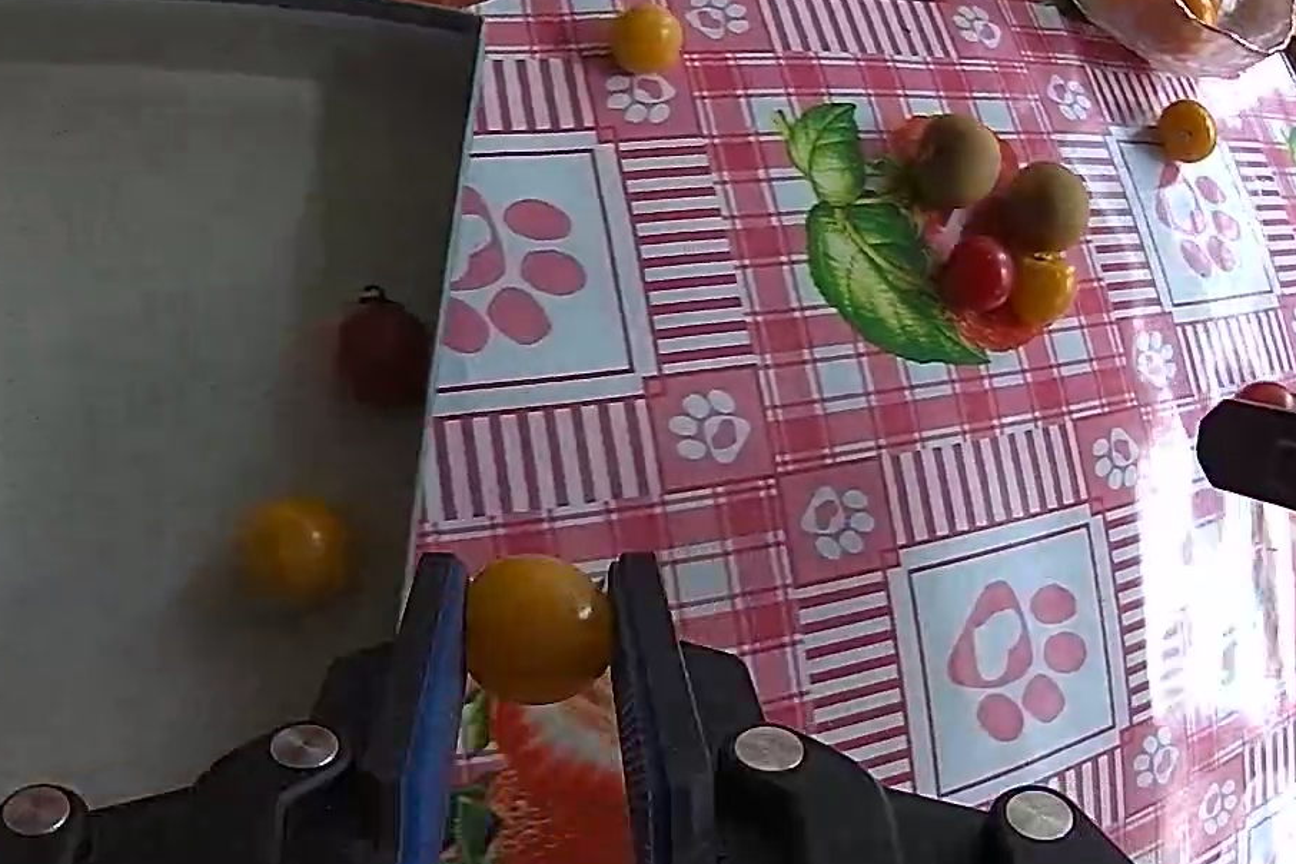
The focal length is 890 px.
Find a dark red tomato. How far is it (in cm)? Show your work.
Location: (385, 352)
Edges: (375, 409), (391, 297)
Size in pixels = sqrt((391 - 375)^2 + (409 - 297)^2) = 113 px
Actual size: about 2.5 cm
Depth = focal length * actual size / size in pixels = 890 * 2.5 / 113 = 19.7 cm
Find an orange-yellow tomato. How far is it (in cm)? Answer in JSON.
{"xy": [292, 552], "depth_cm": 17.4}
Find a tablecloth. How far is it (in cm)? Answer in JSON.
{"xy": [818, 464], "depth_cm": 21.6}
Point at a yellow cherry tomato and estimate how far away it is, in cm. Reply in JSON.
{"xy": [535, 628], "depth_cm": 10.9}
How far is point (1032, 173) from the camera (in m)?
0.23
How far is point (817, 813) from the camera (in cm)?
6.4
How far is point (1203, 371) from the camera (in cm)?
23.8
